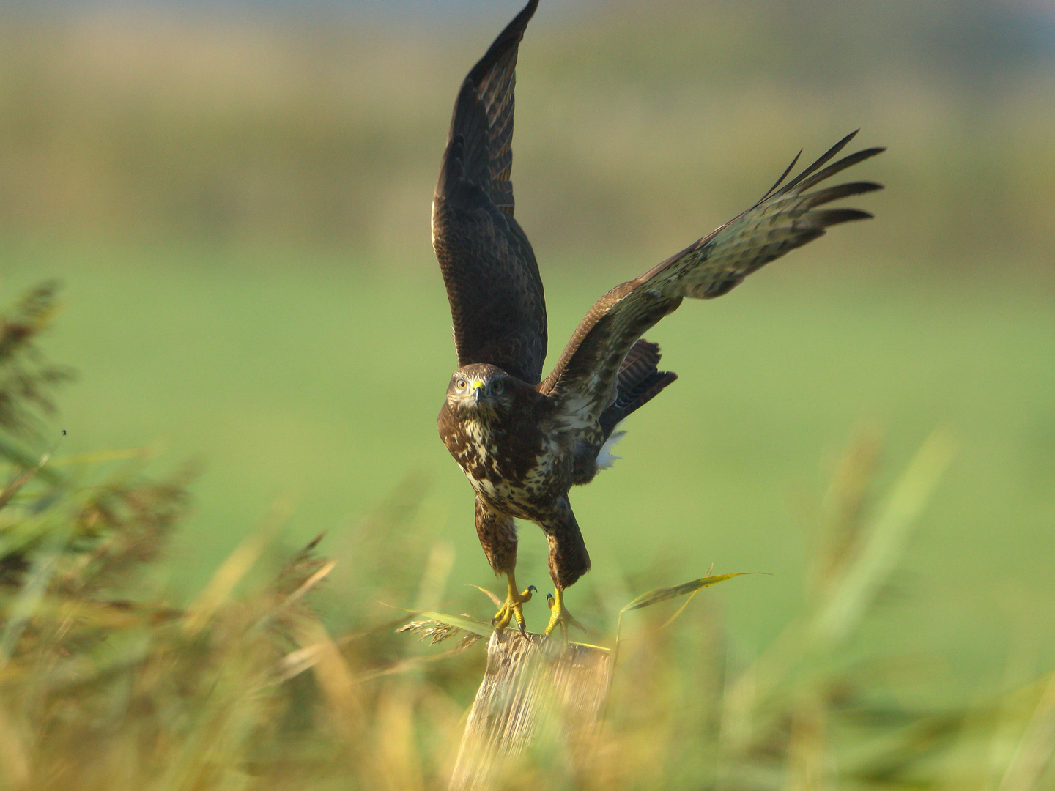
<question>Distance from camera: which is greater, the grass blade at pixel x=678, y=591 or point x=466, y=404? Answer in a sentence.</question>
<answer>Ranking the grass blade at pixel x=678, y=591 and point x=466, y=404 by depth, the farther comes out as point x=466, y=404.</answer>
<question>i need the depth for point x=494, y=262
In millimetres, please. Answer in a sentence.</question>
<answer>Looking through the camera, point x=494, y=262 is about 2319 millimetres away.</answer>
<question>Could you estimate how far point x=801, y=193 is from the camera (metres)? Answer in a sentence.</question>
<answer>In camera coordinates, point x=801, y=193 has a depth of 1.858 metres.</answer>
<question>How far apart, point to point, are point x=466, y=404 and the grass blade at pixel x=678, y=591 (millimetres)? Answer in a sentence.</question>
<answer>The straight-line distance between point x=466, y=404 and the grass blade at pixel x=678, y=591 is 519 millimetres.</answer>
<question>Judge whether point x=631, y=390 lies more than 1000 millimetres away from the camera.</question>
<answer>Yes</answer>
